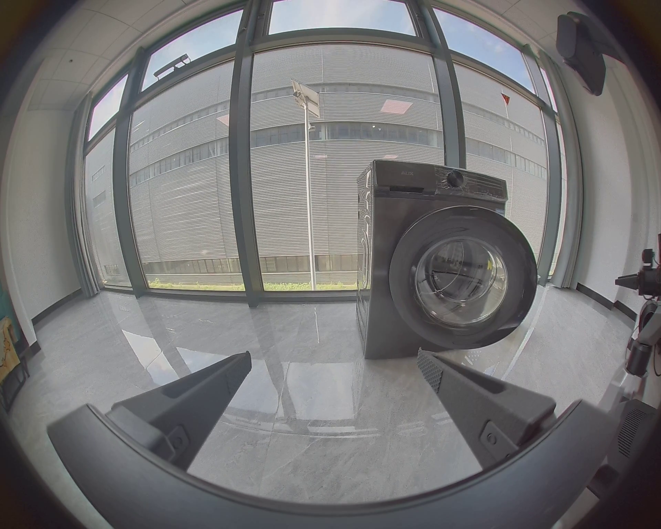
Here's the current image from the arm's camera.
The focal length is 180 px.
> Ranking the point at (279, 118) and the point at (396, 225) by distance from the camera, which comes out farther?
point at (279, 118)
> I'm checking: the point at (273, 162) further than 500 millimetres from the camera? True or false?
True.
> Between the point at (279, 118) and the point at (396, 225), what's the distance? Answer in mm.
1098
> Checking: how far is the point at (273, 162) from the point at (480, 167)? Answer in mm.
1508
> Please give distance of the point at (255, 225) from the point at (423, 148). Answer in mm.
1306
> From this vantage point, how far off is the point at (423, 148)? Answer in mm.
1019
